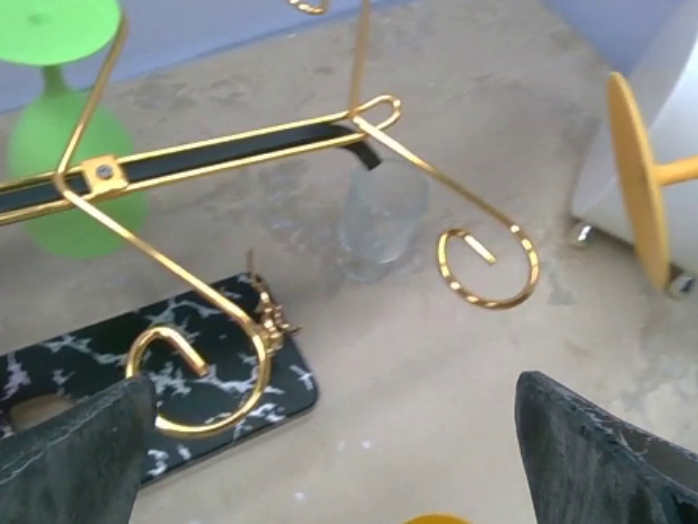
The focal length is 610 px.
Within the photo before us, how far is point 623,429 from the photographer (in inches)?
4.00

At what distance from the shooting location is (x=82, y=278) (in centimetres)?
55.0

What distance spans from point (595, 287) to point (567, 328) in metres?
0.069

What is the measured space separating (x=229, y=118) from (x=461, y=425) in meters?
0.409

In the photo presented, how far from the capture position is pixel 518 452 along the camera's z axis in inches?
21.34

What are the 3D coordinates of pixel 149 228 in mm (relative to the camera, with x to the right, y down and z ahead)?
(-190, -32, 590)

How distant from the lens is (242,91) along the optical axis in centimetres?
70.7

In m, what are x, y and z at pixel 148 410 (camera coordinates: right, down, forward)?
(-0.047, 0.035, 0.142)

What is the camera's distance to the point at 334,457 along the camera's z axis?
0.509 metres

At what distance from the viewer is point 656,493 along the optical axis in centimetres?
7.6

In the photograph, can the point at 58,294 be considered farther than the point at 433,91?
No

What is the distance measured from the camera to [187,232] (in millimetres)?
595

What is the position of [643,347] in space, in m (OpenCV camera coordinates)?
(0.311, 0.090, 0.629)

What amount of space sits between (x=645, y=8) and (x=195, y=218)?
68.4 cm

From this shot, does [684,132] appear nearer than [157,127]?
Yes

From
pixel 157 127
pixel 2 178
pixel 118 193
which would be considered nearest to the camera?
pixel 118 193

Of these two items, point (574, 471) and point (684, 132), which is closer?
point (574, 471)

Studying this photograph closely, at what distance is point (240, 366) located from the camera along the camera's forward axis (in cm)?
51.5

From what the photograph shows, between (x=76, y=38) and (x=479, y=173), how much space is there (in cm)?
50.1

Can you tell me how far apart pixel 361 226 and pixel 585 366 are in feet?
0.879

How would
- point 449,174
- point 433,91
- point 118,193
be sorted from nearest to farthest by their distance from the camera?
point 118,193 → point 449,174 → point 433,91

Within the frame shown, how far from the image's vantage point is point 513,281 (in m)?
0.642

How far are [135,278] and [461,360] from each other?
1.028ft
